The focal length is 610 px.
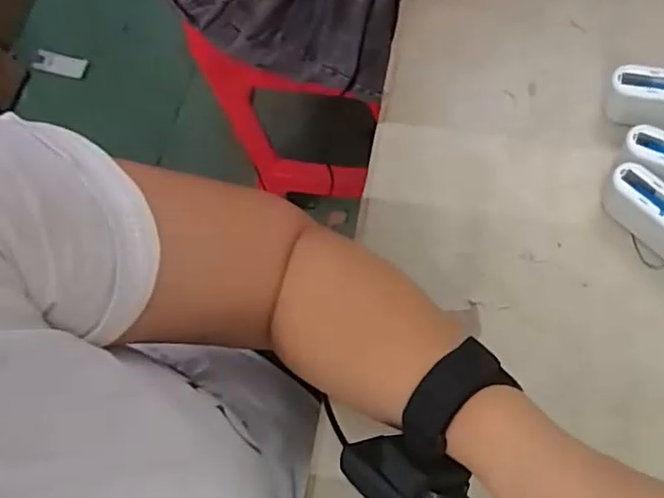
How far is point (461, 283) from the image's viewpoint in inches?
14.92

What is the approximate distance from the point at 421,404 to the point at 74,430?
0.136 m

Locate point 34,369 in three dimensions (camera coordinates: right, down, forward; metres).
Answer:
(-0.096, 0.041, 0.233)

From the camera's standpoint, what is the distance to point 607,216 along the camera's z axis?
37.3cm

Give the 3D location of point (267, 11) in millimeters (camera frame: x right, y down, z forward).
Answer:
(-53, -227, 613)

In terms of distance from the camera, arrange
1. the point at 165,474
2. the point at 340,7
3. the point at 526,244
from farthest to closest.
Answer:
the point at 340,7 → the point at 526,244 → the point at 165,474

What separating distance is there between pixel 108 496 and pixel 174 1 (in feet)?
1.791

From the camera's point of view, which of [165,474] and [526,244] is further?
[526,244]

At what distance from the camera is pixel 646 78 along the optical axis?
1.147 feet

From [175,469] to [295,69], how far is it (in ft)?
1.647

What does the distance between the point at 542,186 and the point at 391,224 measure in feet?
0.341

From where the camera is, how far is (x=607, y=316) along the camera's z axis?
0.350m

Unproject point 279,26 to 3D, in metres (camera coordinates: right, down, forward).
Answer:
(-0.044, -0.217, 0.623)

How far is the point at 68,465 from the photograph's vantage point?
0.750 ft

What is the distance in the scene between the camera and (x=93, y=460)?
23.6 cm

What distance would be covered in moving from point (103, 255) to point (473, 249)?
21.7 cm

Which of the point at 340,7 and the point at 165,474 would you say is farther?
the point at 340,7

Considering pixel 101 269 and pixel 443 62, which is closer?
pixel 101 269

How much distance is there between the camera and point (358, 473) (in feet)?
1.001

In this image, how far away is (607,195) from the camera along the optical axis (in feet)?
1.229

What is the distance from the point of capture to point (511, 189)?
15.42 inches

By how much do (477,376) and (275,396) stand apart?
0.241 meters

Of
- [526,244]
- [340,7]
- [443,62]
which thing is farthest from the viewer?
[340,7]
